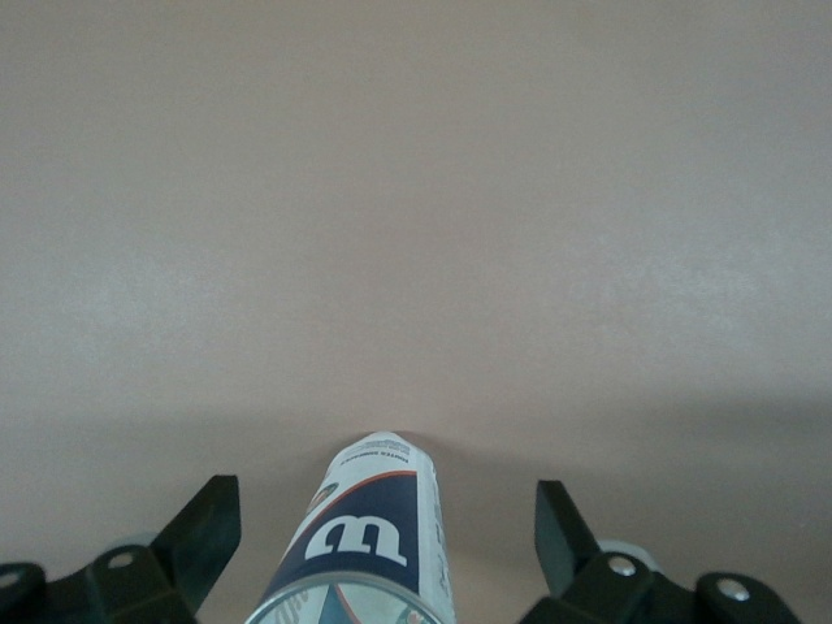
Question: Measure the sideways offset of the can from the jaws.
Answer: left by 1.0 cm

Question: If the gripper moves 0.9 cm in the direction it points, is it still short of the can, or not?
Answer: yes

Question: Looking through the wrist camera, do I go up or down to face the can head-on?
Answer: down

